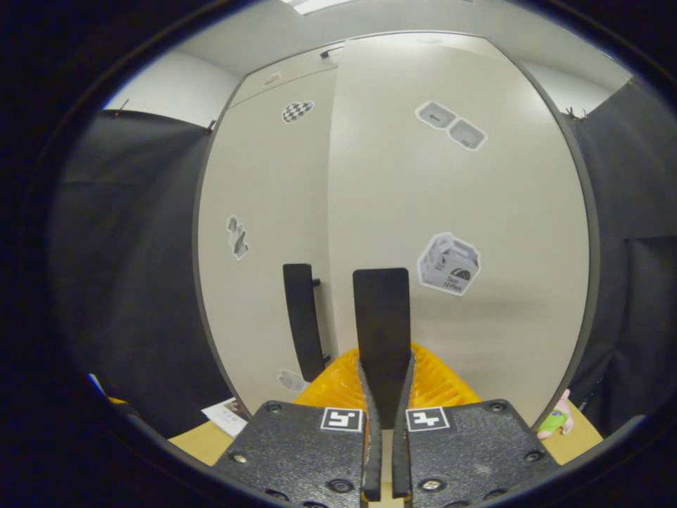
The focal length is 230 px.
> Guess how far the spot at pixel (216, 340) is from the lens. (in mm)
The depth is 307 mm.
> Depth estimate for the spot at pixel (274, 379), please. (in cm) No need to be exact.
The depth is 27 cm.
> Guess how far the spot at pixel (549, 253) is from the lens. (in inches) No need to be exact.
Around 5 in.
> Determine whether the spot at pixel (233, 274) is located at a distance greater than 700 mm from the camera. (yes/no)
no
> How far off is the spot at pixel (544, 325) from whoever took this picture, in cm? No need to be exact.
It's roughly 13 cm from the lens.
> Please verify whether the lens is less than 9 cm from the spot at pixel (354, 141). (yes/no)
no
